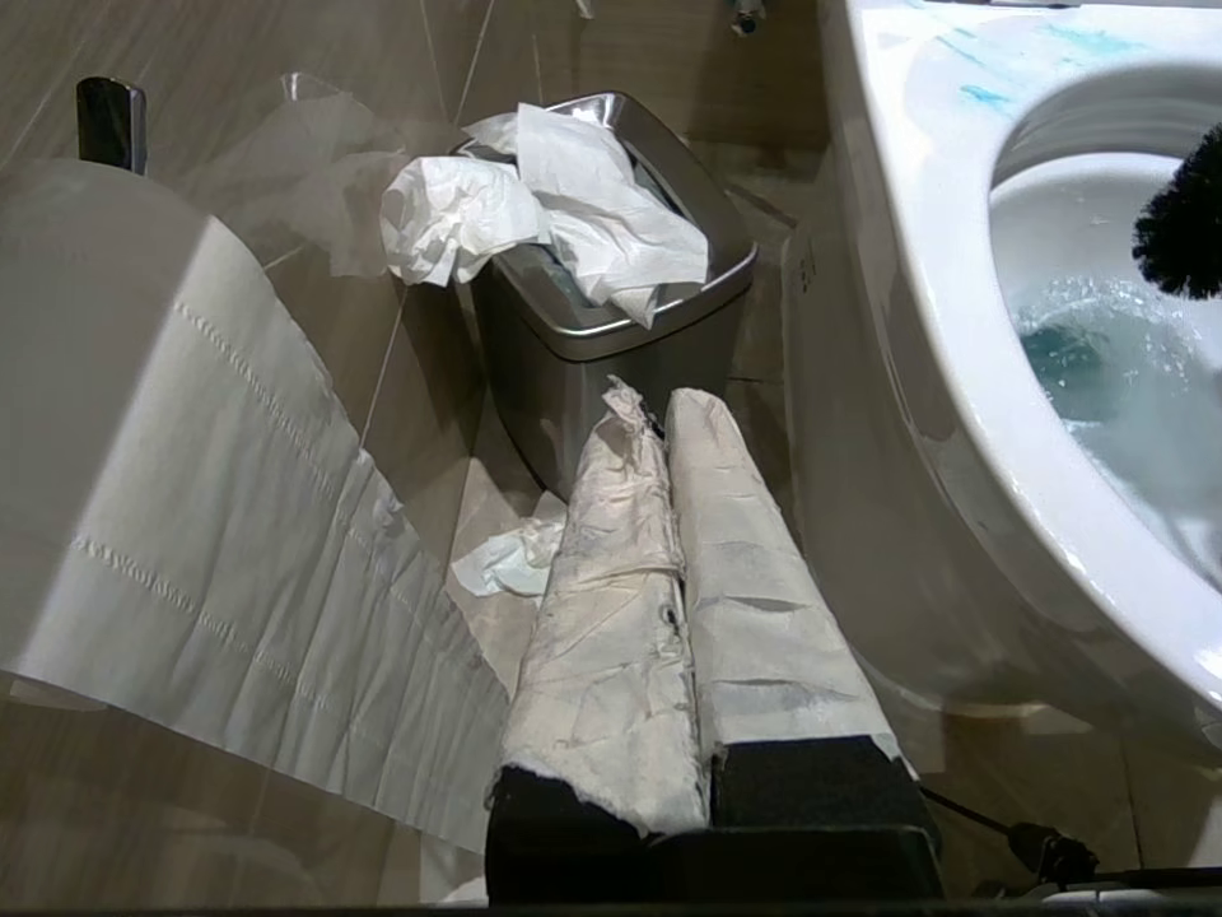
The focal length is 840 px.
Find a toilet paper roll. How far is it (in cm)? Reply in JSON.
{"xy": [19, 422], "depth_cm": 14.9}
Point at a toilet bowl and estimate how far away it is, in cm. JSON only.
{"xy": [912, 254], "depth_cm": 43.1}
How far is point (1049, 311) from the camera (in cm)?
61.4
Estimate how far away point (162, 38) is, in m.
0.29
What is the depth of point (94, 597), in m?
0.15
